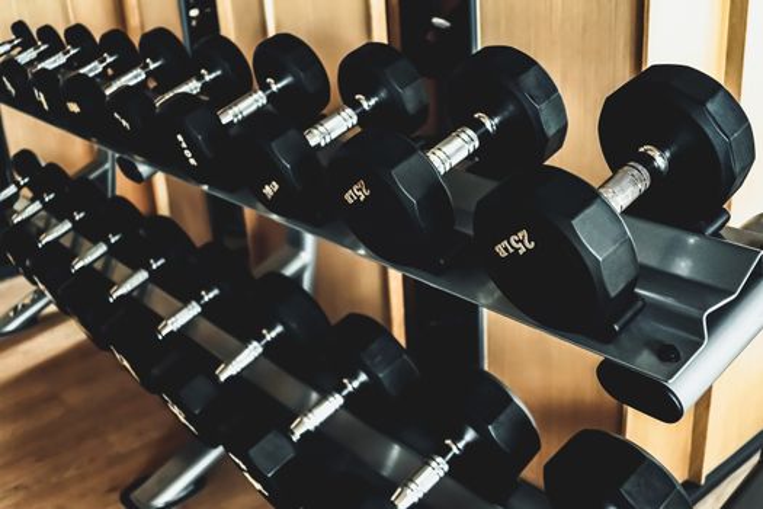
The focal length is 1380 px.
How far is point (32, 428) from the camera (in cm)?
212.7
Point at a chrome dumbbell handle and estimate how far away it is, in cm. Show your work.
Position in the image: (326, 407)
Endpoints: (289, 437), (365, 374)
Size in pixels = sqrt((365 - 289)^2 + (437 - 374)^2) = 99 px
Physical size ≈ 11.4 cm
Depth = focal length * physical size / size in pixels = 1380 * 11.4 / 99 = 158.9 cm
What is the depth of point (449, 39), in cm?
162.7
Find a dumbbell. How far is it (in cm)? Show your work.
Position in the image: (587, 226)
Endpoints: (509, 298), (727, 92)
Size in pixels = sqrt((727 - 509)^2 + (298 - 92)^2) = 300 px
Physical size ≈ 26.0 cm
Depth = focal length * physical size / size in pixels = 1380 * 26.0 / 300 = 119.6 cm
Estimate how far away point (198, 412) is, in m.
1.722
